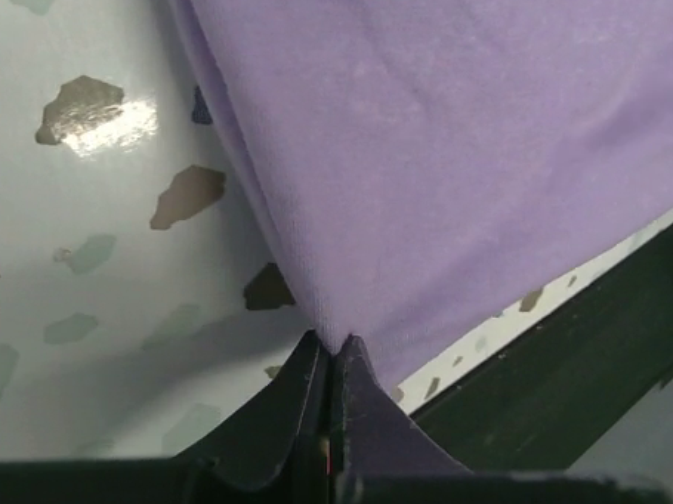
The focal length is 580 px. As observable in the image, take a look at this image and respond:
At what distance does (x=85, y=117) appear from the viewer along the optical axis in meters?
0.12

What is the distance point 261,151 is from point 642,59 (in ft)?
0.51

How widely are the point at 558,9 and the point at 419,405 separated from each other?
0.15 metres

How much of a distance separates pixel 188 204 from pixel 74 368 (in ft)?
0.15

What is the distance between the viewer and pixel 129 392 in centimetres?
14.8

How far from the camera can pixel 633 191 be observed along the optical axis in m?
0.22

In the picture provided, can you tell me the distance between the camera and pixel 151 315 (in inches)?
5.69

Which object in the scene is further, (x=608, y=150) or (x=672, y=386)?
(x=672, y=386)

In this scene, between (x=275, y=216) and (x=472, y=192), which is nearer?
(x=275, y=216)

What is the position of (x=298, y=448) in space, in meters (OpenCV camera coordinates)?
(-0.005, 0.026, 0.078)

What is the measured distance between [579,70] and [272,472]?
0.587 feet

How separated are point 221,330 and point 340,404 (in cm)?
7.0

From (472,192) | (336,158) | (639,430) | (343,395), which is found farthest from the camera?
(639,430)

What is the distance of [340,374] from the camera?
11.0 centimetres

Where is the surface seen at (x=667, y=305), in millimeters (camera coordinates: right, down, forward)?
(198, 32, 333)

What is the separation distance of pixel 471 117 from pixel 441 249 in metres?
0.04

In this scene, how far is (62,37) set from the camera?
114 mm

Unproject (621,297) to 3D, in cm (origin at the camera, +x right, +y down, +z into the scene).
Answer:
(15.0, 2.4, 29.5)

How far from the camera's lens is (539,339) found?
258mm

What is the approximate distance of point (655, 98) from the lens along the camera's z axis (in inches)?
8.34

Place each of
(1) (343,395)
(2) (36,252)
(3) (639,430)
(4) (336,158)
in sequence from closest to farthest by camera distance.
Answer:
(1) (343,395) → (2) (36,252) → (4) (336,158) → (3) (639,430)

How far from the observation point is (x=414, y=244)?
17.3cm

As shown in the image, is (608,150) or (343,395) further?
(608,150)
